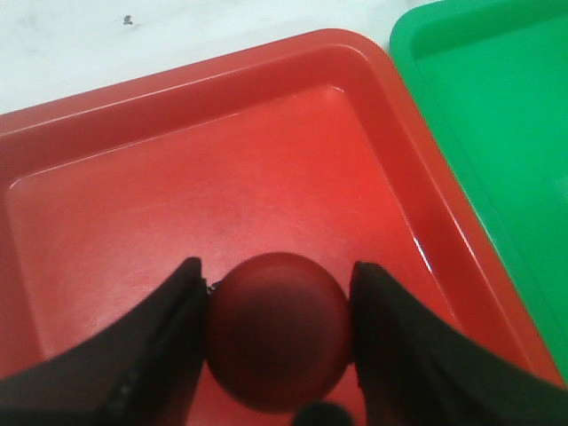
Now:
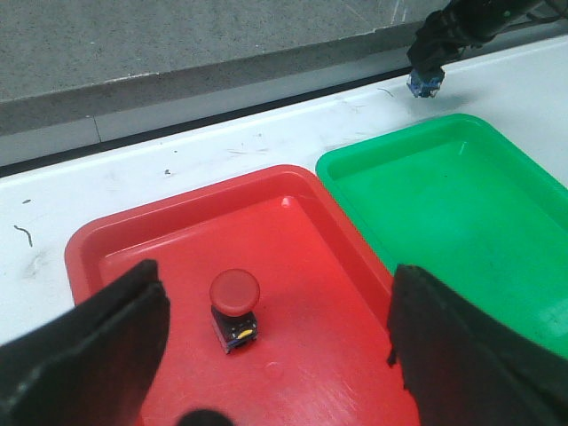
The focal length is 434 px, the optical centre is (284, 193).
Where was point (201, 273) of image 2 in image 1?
[181, 223]
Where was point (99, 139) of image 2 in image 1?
out of view
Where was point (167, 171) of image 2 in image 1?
[127, 19]
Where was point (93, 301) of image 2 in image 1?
on the gripper
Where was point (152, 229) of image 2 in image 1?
[96, 138]
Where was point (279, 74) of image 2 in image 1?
out of view
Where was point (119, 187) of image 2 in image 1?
[43, 45]
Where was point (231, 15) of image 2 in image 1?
out of view
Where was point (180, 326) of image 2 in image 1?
hidden
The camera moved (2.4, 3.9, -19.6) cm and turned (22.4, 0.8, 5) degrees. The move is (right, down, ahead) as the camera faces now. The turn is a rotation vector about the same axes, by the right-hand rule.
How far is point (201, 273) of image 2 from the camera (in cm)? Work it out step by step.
Same point in image 1: (181, 223)
Lens distortion: small
Without the rotation = (181, 223) rotated by (-22.4, -0.8, -5) degrees = (173, 419)
Parallax in y = 419 − 273 = 146 px
Pixels from centre = 419 − 193 = 226 px
Depth = (focal length × move down − pixels from centre × move ahead) ÷ parallax = (434 × 3.9 − 226 × (-19.6)) ÷ 146 = (1692.6 − (-4429.6)) ÷ 146 = 6122.2 ÷ 146 = 41.9 cm
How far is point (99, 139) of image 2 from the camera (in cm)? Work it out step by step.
Same point in image 1: out of view, so can't triangulate
Depth ≈ 52.1 cm
